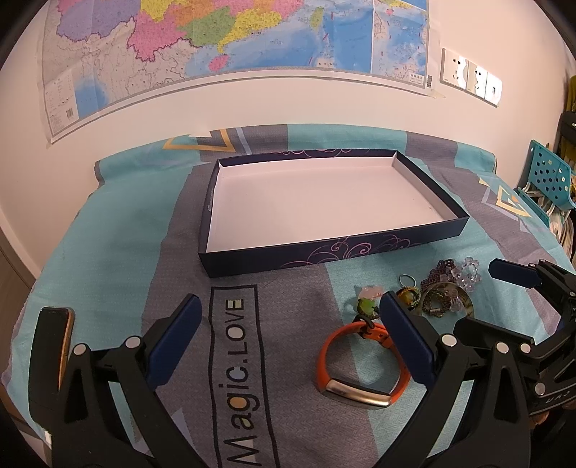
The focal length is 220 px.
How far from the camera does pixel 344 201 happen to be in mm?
267

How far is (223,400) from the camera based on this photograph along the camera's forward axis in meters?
0.110

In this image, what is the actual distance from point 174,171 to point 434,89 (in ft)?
1.855

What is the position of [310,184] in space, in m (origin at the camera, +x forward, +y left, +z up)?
(0.296, -0.028, 0.066)

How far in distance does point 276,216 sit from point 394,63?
383 mm

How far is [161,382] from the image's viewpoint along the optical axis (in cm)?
5.6

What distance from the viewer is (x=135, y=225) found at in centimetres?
24.1

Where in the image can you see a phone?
(54, 338)

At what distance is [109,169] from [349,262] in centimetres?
49.8

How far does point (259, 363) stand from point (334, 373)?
53 mm

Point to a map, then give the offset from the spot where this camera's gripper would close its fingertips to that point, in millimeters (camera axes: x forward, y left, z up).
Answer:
(230,47), offset (138, 100, 350)

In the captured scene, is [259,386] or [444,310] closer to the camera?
[259,386]

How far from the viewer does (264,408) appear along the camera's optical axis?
108 millimetres

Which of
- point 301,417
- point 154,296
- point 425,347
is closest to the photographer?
point 425,347

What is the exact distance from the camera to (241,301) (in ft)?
0.561

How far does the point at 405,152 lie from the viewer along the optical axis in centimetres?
40.9

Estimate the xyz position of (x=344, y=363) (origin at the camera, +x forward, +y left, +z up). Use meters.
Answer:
(0.133, -0.038, -0.092)

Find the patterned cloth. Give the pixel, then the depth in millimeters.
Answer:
(126, 234), 227 millimeters

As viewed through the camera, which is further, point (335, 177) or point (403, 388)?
point (335, 177)

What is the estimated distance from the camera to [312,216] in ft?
0.806
